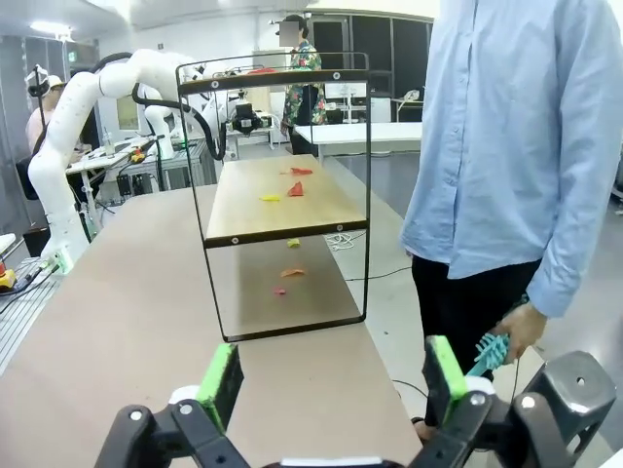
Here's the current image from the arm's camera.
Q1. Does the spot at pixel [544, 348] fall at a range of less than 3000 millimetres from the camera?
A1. Yes

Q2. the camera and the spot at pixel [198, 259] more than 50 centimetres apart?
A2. Yes

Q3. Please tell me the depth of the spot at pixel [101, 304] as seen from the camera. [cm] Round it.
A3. Its depth is about 61 centimetres.

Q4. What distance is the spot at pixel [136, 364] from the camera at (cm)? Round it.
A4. 46 centimetres or so.

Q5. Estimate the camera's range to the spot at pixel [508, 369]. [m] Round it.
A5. Depth: 1.24 metres.

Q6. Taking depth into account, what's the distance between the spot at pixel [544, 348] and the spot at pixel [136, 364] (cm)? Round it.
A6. It's about 160 centimetres.

